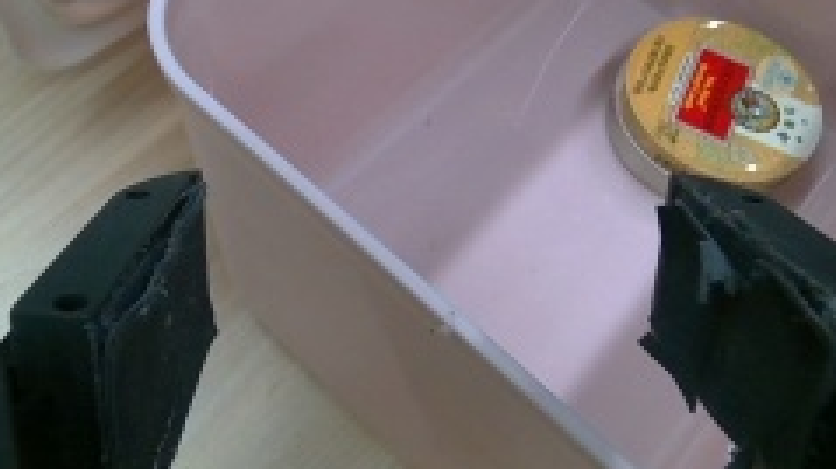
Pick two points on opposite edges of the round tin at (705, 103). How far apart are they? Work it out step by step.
True size ≈ 7.2 cm
Endpoints: (609, 107), (815, 100)
Size in pixels = √((815 − 609)² + (107 − 100)²) = 206 px
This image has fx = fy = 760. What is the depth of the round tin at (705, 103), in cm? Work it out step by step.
Distance from the camera = focal length × true size / size in pixels = 760 × 7.2 / 206 = 26.6 cm
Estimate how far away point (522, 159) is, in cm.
27.5
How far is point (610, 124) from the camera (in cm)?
27.7
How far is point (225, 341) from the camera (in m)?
0.24
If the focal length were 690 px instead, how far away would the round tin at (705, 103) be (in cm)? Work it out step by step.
Distance from the camera = focal length × true size / size in pixels = 690 × 7.2 / 206 = 24.1 cm
